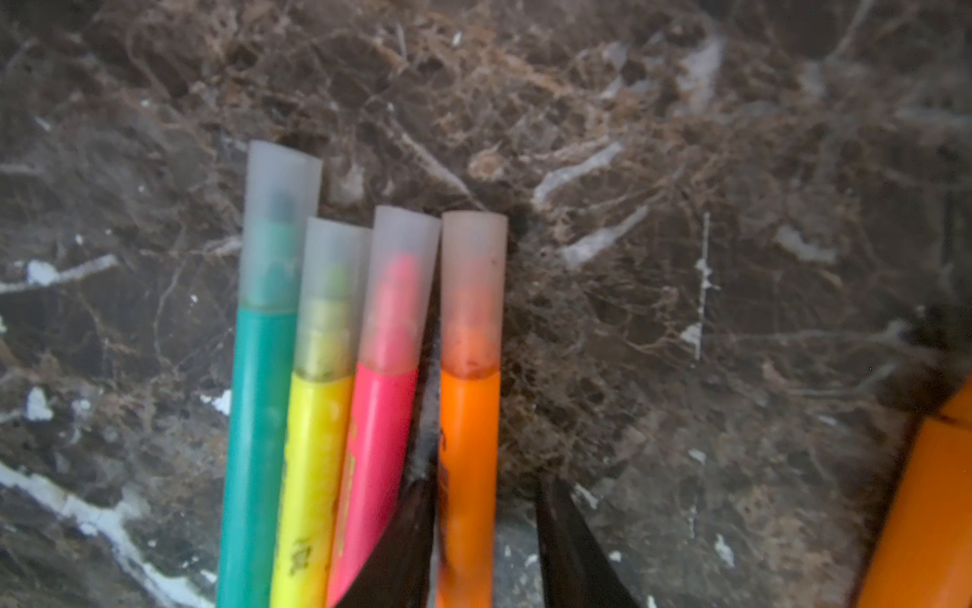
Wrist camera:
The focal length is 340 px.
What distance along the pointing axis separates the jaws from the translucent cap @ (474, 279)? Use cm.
0.8 centimetres.
